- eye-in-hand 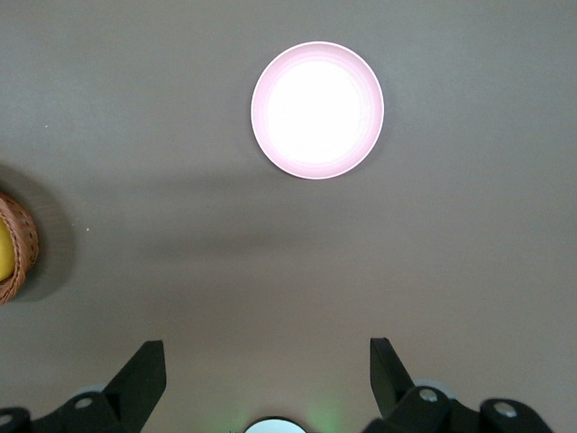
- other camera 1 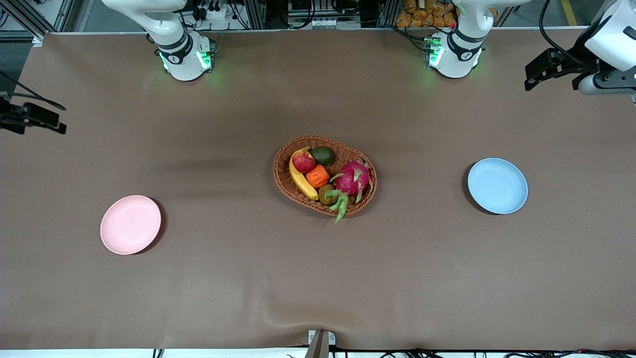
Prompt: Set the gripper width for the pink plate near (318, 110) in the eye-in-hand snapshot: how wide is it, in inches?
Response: approximately 7.8 inches

